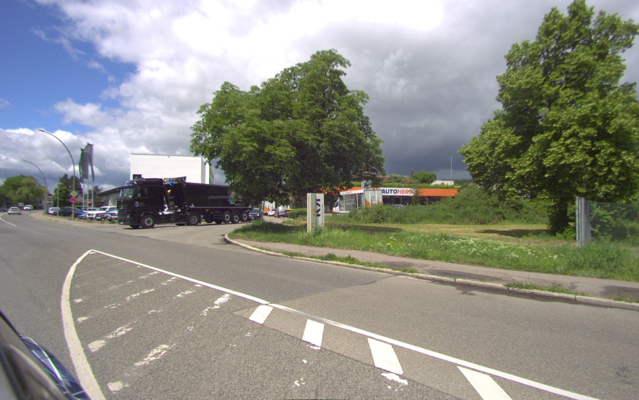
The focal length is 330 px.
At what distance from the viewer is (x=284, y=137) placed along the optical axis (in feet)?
54.4

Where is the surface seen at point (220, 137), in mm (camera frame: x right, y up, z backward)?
(-5007, 3174, -17620)

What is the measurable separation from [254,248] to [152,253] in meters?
3.46

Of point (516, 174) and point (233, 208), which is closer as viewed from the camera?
point (516, 174)

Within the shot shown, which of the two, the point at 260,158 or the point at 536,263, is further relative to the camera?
the point at 260,158

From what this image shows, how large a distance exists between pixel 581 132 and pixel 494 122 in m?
5.74

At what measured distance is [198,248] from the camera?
13.1 m

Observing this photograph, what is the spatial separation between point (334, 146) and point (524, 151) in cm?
1027

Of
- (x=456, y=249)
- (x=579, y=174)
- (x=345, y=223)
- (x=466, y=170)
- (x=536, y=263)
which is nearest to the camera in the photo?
(x=536, y=263)

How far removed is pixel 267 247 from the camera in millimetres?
13227

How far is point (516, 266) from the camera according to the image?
8.65m

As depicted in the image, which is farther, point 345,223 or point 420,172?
point 420,172

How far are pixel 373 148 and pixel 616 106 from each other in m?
11.7

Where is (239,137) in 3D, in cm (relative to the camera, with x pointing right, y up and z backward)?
(-373, 296, -1659)

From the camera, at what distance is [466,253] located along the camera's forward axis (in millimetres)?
10749

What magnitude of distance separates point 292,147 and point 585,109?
43.3ft

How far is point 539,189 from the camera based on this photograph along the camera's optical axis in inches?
677

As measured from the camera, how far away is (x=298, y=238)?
14.1 metres

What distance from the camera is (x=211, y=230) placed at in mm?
23622

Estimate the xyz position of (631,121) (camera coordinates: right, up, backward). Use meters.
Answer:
(13.14, 3.11, -13.77)

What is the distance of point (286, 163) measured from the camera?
18784 millimetres

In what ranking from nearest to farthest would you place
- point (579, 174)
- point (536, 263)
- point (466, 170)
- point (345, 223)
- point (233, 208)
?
point (536, 263)
point (579, 174)
point (466, 170)
point (345, 223)
point (233, 208)

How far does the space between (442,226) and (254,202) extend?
1753 cm
